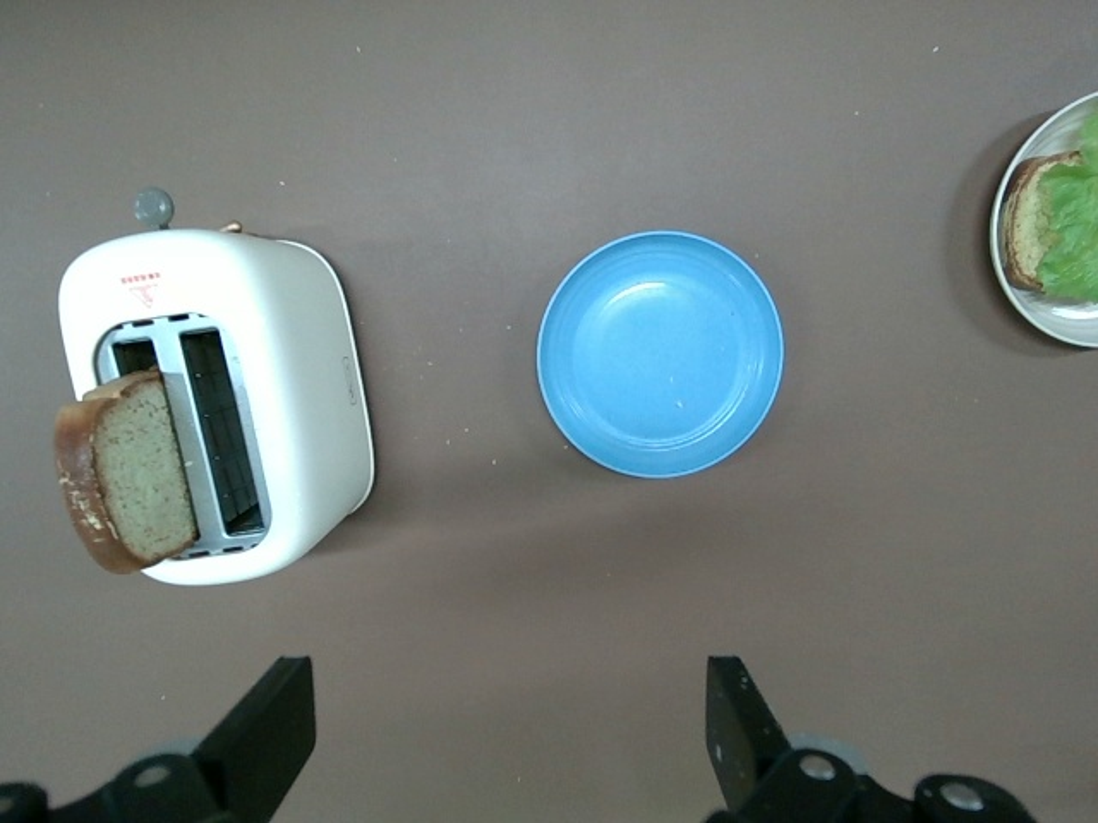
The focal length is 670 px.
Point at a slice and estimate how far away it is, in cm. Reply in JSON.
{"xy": [129, 472], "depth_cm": 36.0}
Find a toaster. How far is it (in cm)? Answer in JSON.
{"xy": [223, 403], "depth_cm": 41.8}
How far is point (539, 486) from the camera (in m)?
0.577
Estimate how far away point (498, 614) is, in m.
0.597
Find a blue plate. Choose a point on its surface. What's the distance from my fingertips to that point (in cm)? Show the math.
Where the fingertips would meet: at (512, 670), depth ~ 16.4 cm
Blue plate: at (661, 350), depth ~ 55.1 cm
Ahead = object depth - fingertip depth = 55.1 - 16.4 = 38.7 cm
Right of the fingertips ~ 9.9 cm
Down from the fingertips ~ -11.9 cm
Distance = sqrt(ahead**2 + right**2 + down**2) = sqrt(38.7**2 + 9.9**2 + (-11.9)**2) = 41.7 cm
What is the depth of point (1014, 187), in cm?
52.7
